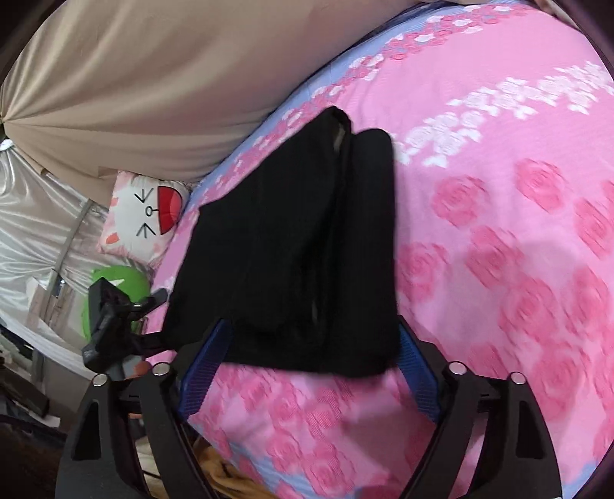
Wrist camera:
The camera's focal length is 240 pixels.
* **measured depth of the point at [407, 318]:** 11.2 cm.
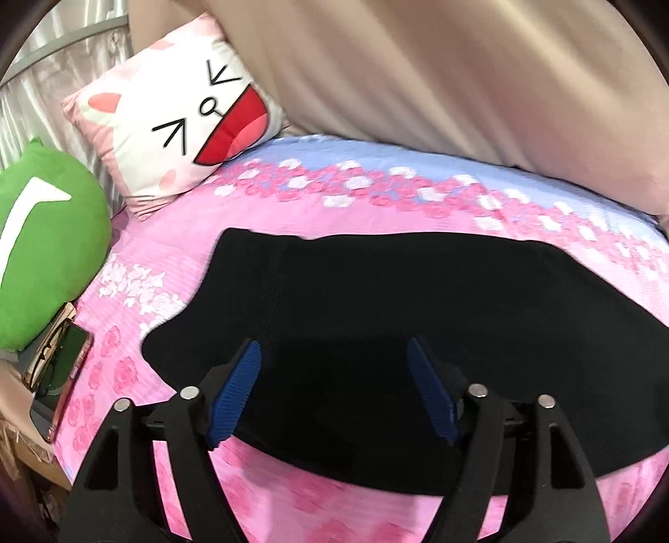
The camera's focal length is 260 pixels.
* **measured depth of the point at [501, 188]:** 32.8 cm.
